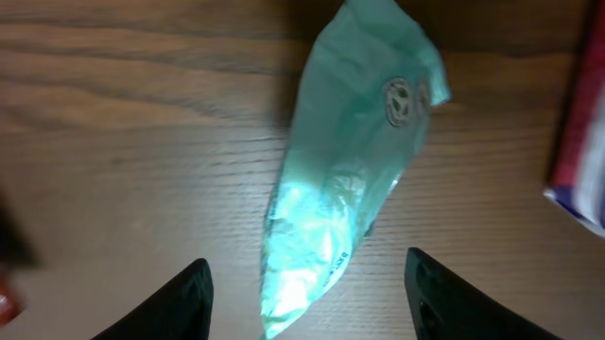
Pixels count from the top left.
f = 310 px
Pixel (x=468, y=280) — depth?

0.166 m

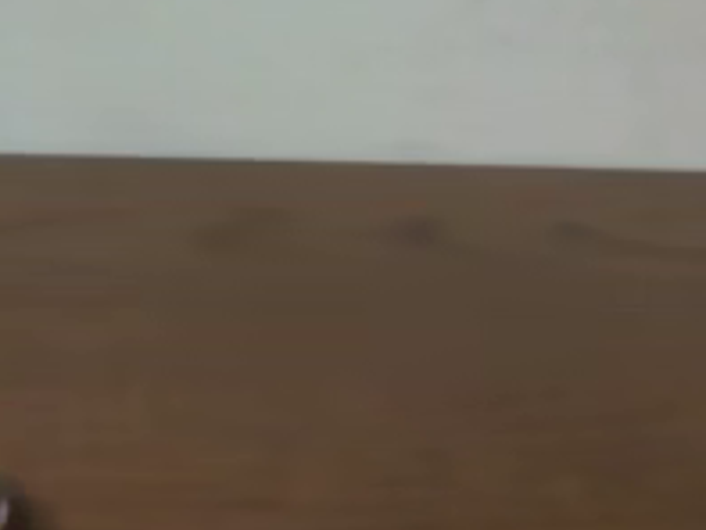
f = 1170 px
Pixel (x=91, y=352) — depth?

0.439 m

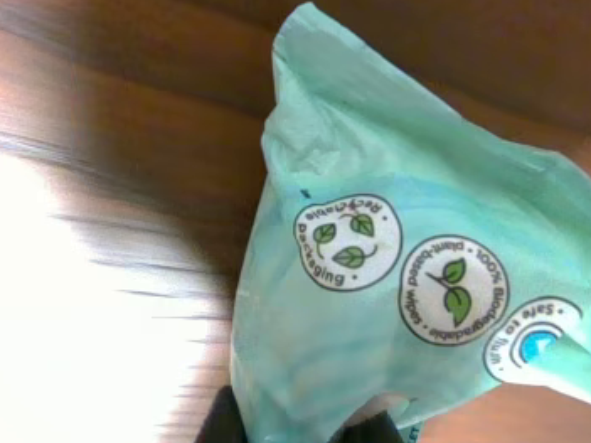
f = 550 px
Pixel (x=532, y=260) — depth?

0.084 m

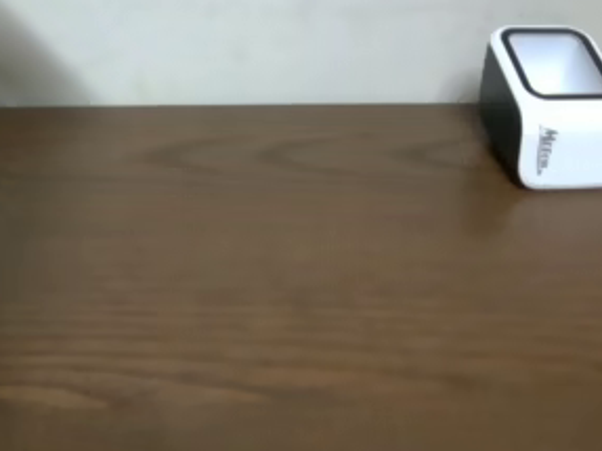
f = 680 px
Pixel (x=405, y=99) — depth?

0.624 m

